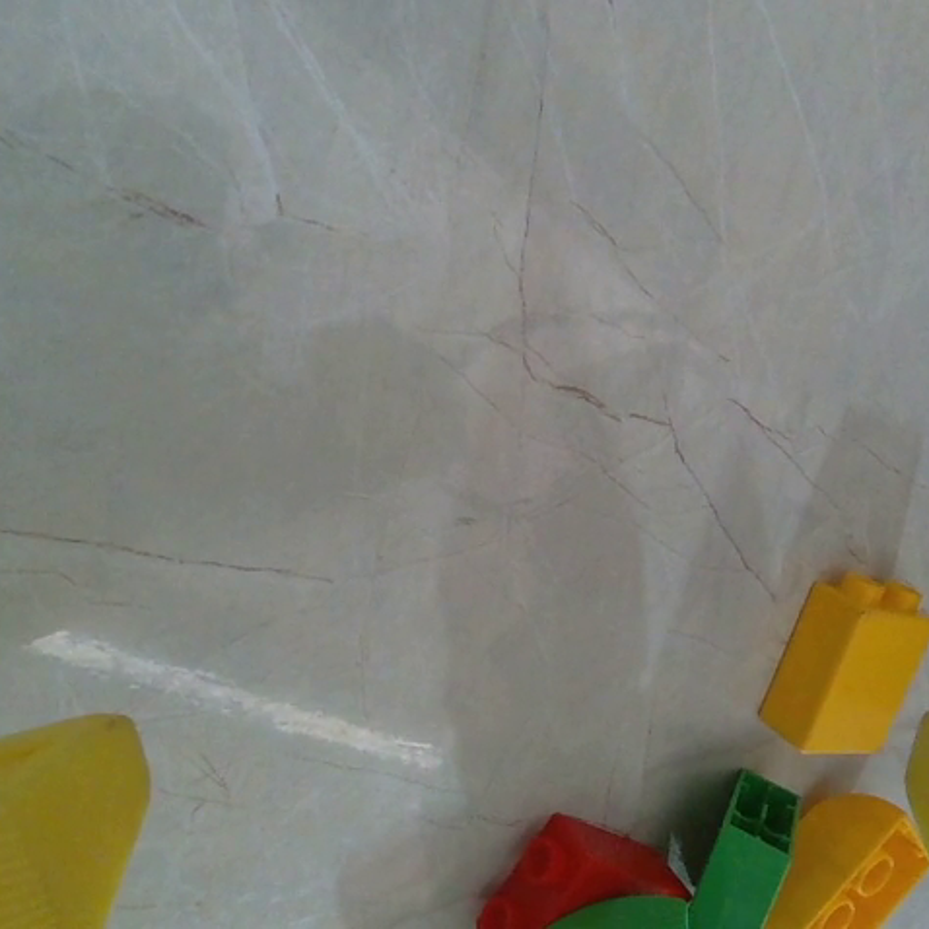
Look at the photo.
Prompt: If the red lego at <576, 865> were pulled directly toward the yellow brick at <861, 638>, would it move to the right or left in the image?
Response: right

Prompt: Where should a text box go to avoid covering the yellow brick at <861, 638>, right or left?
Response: left

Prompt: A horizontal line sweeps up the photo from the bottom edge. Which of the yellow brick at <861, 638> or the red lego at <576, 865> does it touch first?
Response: the red lego

